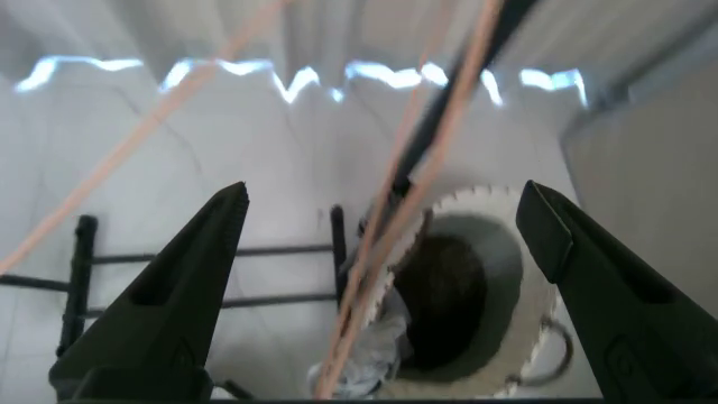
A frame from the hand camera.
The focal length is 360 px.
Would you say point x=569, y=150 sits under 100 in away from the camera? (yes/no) yes
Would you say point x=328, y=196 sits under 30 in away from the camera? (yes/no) no
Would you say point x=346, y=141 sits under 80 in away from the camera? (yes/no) yes
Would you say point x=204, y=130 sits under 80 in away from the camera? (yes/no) yes
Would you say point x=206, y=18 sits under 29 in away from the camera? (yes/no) no
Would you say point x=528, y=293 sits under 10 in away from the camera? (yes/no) no
